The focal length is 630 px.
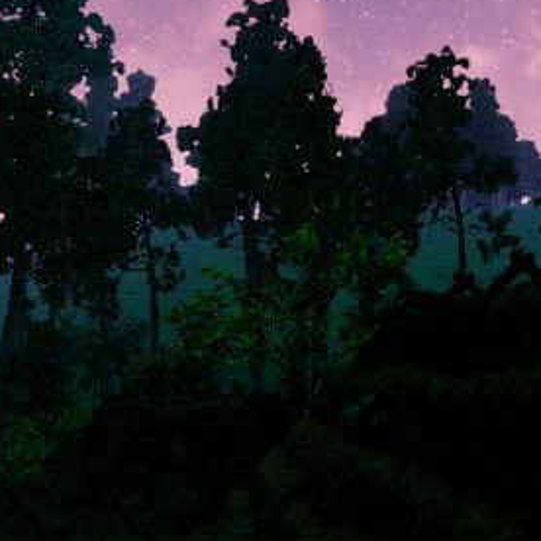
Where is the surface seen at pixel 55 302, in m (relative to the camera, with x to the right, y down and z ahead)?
(-19.25, 2.68, 59.67)

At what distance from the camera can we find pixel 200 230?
2416 inches

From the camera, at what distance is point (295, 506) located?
23.7 feet

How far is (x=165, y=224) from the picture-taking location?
60503mm

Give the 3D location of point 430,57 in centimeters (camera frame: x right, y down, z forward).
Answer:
(1499, -1991, 5595)

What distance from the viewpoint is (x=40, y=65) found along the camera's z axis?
68208mm

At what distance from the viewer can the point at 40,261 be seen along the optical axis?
56.2 m

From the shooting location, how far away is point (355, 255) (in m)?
24.8

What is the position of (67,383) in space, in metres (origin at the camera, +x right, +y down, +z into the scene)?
(-11.20, 6.16, 37.11)

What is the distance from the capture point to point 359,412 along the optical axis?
766 cm

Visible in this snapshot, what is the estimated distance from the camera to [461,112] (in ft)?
179

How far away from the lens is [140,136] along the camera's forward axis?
219ft
